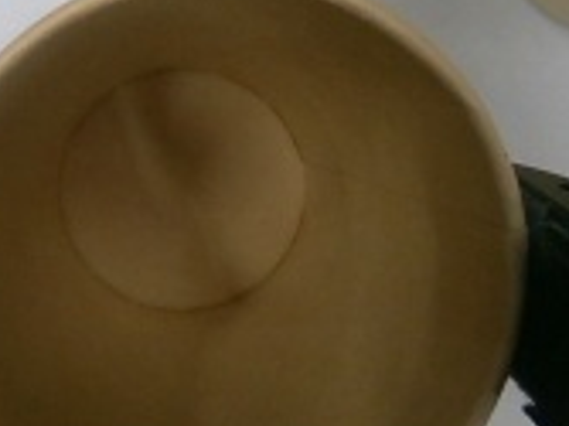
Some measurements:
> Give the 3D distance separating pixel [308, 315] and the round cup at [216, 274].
1.6 inches.
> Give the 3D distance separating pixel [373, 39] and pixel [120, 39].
1.2 inches.
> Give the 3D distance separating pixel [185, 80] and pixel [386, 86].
2.7 inches.
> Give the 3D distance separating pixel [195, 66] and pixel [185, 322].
2.0 inches.
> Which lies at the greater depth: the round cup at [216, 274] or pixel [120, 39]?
The round cup at [216, 274].
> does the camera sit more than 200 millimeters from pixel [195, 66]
No.
